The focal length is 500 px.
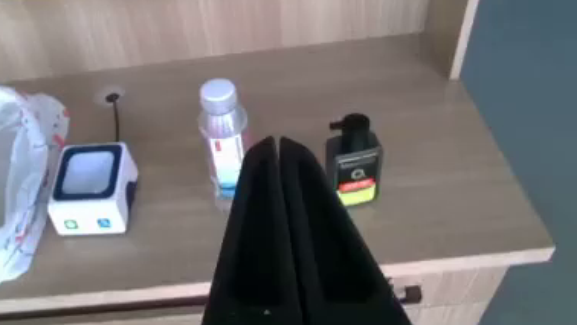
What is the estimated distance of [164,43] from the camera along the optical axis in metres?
0.866

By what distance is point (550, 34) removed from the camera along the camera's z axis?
2.191m

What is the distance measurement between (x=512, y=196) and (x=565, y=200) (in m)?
1.144

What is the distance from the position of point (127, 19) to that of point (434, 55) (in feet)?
1.701

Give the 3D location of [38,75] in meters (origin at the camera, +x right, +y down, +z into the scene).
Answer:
(-0.457, -0.161, 0.877)

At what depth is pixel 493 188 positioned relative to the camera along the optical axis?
686 mm

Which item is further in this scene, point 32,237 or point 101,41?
point 101,41

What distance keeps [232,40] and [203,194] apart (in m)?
0.323

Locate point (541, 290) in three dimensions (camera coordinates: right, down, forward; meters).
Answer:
(0.699, 0.359, 1.464)

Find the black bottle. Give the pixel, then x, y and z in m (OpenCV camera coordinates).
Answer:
[354, 167], at (0.077, 0.006, 0.612)

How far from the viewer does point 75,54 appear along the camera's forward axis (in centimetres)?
85.8

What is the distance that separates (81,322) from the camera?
0.661 metres

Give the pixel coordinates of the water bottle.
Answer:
(222, 135)

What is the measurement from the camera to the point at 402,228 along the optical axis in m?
0.644

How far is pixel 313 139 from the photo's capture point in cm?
75.2

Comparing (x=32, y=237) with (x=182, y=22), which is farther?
(x=182, y=22)

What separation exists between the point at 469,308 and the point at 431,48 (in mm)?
432

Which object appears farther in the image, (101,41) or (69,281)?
(101,41)

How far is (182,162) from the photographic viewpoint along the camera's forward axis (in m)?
0.730
